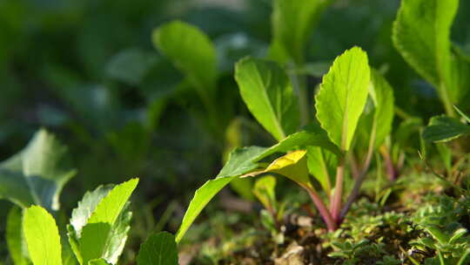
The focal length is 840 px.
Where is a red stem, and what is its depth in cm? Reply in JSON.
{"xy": [338, 192], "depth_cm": 50.6}
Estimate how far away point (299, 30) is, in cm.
63.6
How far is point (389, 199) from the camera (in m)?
0.552
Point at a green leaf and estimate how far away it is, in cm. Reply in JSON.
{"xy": [247, 166], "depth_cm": 45.8}
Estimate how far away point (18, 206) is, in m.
0.573
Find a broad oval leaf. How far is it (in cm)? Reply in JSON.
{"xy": [344, 96], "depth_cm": 48.1}
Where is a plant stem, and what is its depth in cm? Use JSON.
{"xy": [359, 178], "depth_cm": 52.5}
